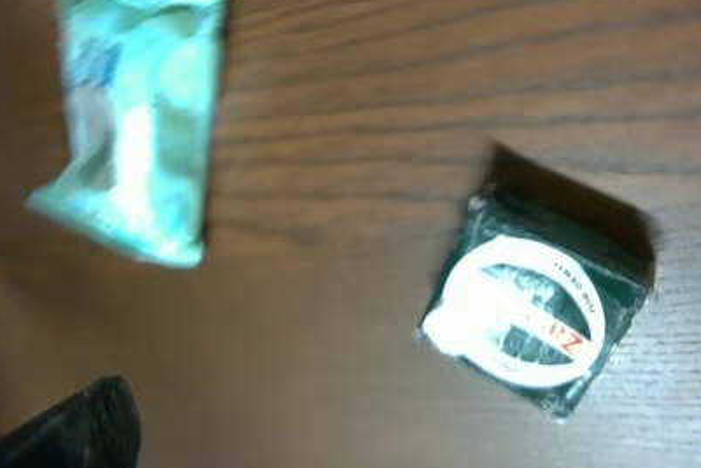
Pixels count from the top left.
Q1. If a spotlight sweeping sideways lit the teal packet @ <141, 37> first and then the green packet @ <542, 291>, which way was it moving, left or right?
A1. right

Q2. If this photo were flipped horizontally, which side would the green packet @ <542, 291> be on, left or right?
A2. left

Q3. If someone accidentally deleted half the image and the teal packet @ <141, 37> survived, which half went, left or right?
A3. right

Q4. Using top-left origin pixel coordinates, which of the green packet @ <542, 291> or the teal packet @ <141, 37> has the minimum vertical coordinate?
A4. the teal packet

